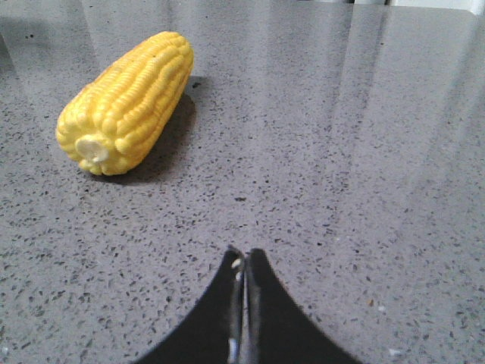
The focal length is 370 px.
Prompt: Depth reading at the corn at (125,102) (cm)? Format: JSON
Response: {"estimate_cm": 19.9}

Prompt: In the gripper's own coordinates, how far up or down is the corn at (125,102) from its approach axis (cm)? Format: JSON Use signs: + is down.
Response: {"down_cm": -3.7}

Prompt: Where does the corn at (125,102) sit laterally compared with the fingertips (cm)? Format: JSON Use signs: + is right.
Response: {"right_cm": -6.3}

